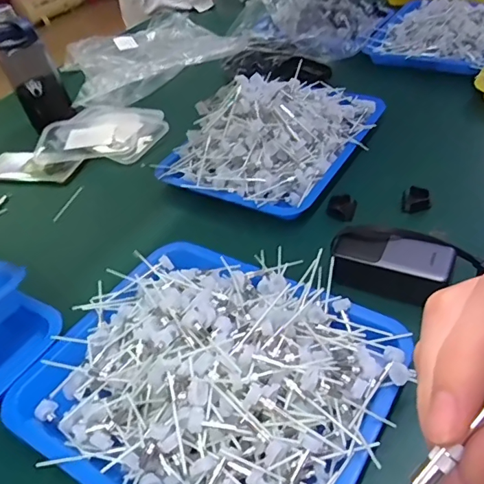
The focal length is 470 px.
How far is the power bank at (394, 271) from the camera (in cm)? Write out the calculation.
Opposite edges: (332, 246), (449, 281)
Real size ≈ 13.9 cm
Apparent size = √((449 − 332)² + (281 − 246)²) = 122 px
Depth = focal length × real size / apparent size = 470 × 13.9 / 122 = 53.5 cm
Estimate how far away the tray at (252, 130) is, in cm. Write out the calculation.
Opposite edges: (303, 60), (222, 192)
Real size ≈ 23.6 cm
Apparent size = √((303 − 222)² + (192 − 60)²) = 155 px
Depth = focal length × real size / apparent size = 470 × 23.6 / 155 = 71.6 cm
